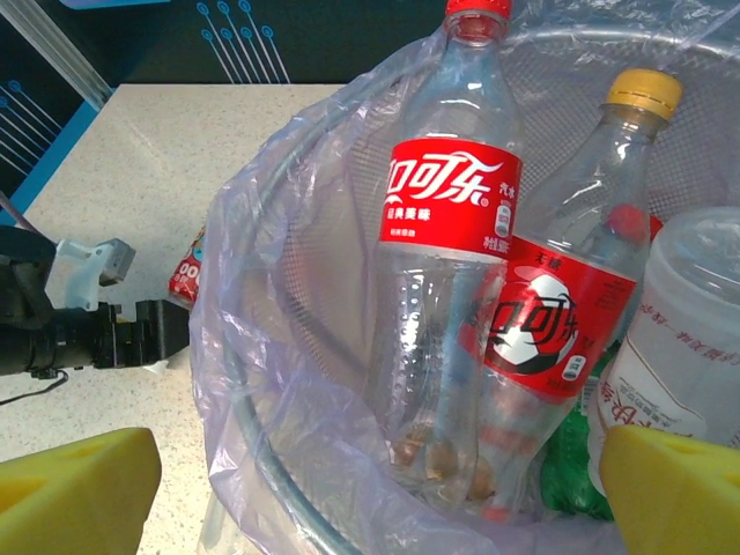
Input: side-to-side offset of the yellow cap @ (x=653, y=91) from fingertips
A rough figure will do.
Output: 5 inches right.
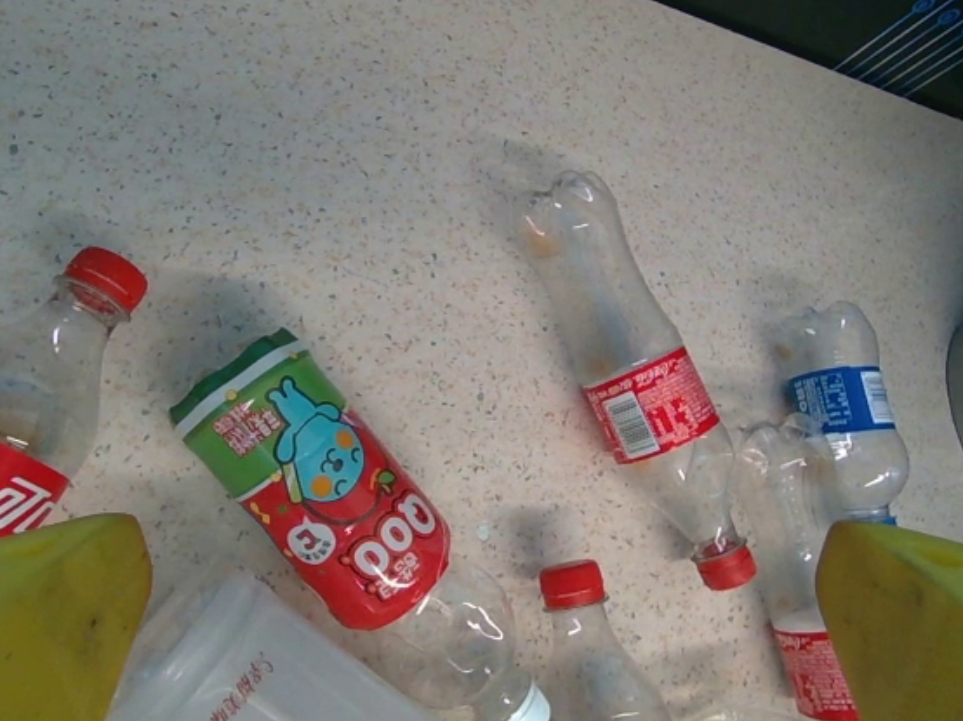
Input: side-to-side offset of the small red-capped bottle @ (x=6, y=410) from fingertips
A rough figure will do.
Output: 6 inches left.
